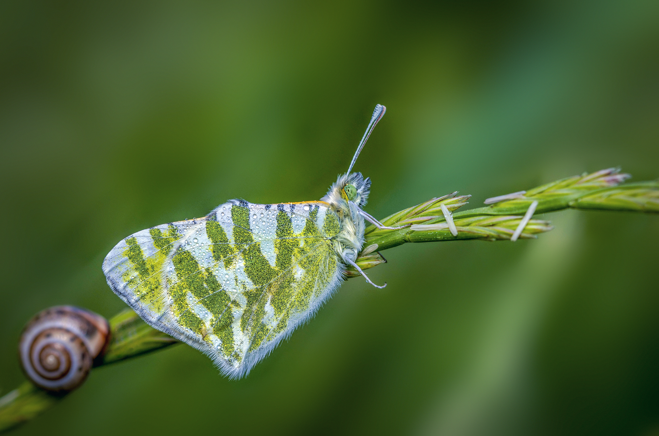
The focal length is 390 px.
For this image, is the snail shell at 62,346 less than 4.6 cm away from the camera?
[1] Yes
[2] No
1
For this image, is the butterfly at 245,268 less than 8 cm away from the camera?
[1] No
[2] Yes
2
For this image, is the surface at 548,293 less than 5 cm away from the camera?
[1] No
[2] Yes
2
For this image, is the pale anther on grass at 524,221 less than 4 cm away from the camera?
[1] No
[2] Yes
2
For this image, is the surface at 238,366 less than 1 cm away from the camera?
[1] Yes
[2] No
2
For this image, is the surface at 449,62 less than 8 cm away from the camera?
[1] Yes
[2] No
1
